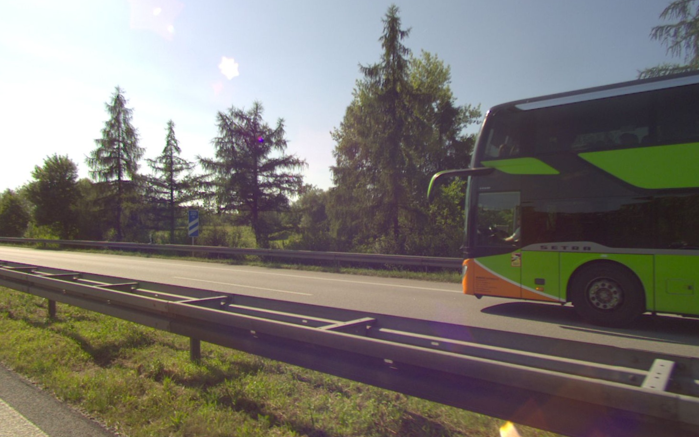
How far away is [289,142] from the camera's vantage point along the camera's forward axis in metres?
28.3

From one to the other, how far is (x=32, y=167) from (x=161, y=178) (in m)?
18.1

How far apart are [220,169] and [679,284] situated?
73.6 ft

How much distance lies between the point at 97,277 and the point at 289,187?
44.5 feet

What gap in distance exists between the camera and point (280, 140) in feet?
92.2

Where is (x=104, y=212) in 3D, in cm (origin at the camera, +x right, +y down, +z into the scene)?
(-2017, -42, 3823)

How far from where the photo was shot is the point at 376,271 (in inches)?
703

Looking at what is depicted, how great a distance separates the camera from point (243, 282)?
1386 cm

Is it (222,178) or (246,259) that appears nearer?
(246,259)

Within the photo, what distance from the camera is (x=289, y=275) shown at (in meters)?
17.0

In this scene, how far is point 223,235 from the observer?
3120 cm

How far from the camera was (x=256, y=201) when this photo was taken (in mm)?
27850

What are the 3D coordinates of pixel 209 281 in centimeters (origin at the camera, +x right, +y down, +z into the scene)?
(-406, 179, 1369)

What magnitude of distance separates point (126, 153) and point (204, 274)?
88.8 feet

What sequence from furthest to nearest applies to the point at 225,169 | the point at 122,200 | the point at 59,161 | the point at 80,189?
the point at 59,161
the point at 80,189
the point at 122,200
the point at 225,169

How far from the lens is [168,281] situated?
13.4 metres

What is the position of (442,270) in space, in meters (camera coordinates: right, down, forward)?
(3.70, 2.03, 19.50)

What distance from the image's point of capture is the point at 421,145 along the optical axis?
21.3 m

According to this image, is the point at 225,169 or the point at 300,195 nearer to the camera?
the point at 225,169

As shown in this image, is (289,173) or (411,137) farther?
(289,173)

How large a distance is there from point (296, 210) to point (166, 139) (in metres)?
12.3

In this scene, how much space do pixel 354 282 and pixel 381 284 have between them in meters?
0.84

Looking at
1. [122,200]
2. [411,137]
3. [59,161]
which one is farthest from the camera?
[59,161]
